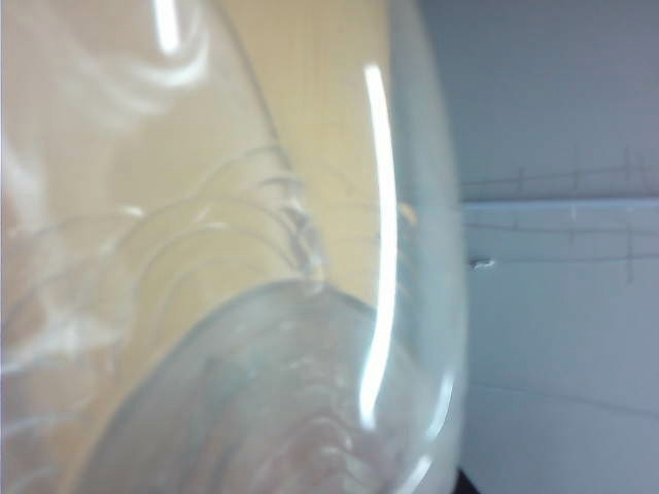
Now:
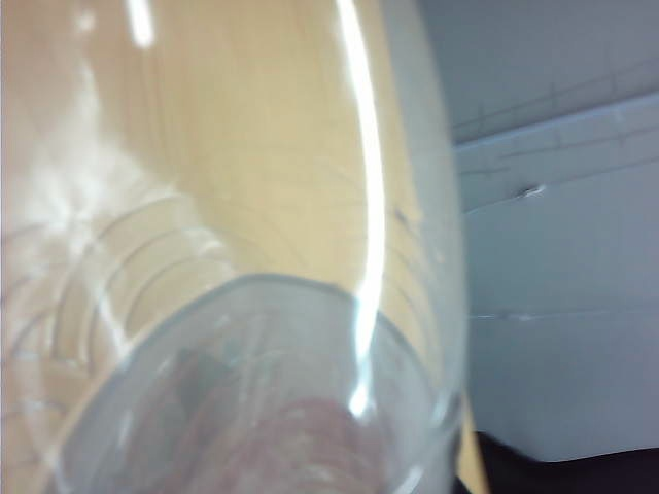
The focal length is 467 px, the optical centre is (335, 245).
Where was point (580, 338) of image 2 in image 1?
[501, 412]
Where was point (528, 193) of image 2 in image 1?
[478, 265]
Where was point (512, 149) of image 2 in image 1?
[473, 220]
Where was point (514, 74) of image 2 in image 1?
[488, 152]
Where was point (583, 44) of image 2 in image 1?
[554, 140]
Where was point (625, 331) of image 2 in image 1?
[544, 415]
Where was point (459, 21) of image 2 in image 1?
[449, 91]
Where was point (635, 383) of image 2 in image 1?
[545, 467]
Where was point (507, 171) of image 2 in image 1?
[465, 239]
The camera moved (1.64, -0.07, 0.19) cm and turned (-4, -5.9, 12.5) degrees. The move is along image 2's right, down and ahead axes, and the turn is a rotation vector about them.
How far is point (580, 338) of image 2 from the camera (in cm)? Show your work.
Same point in image 1: (501, 412)
Lens distortion: small
Without the rotation = (501, 412) rotated by (4, 5.9, -12.5) degrees = (583, 337)
Shift in x = 583 - 580 = 3 px, too small to triangulate
Estimated depth ≈ 149.8 cm
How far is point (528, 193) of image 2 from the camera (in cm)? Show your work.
Same point in image 1: (478, 265)
Lens distortion: small
Without the rotation = (478, 265) rotated by (4, 5.9, -12.5) degrees = (530, 195)
Shift in x = 530 - 528 = 2 px, too small to triangulate
Estimated depth ≈ 154.6 cm
